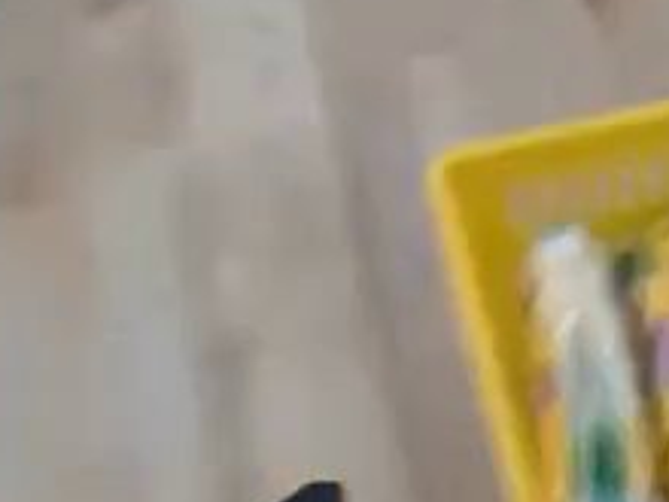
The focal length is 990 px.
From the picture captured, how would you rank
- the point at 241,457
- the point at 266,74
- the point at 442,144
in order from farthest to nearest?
the point at 266,74 > the point at 442,144 > the point at 241,457

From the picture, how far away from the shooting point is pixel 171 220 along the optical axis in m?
0.30

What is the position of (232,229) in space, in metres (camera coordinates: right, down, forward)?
(-0.029, -0.006, 0.297)

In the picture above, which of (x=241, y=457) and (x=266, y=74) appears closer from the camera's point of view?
(x=241, y=457)

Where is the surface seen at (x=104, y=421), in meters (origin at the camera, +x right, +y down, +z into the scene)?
(-0.060, 0.046, 0.266)

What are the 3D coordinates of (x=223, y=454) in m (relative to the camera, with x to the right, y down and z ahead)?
(-0.028, 0.053, 0.255)

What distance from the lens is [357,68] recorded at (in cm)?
32.8

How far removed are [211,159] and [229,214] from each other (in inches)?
0.89

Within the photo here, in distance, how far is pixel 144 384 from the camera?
27.1 cm

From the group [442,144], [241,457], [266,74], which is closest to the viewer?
[241,457]

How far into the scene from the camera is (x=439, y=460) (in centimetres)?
24.4

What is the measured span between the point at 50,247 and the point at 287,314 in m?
0.08

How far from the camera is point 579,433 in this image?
7.53 inches

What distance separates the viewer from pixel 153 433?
262 millimetres

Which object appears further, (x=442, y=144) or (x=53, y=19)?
(x=53, y=19)

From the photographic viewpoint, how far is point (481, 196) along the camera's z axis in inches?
8.95

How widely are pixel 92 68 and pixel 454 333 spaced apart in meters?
0.16

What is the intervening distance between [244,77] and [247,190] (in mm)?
47

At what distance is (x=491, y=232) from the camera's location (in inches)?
9.14

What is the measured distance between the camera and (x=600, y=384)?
194 mm

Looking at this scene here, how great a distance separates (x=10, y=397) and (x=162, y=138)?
0.09 m

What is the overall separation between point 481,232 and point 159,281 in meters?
0.10
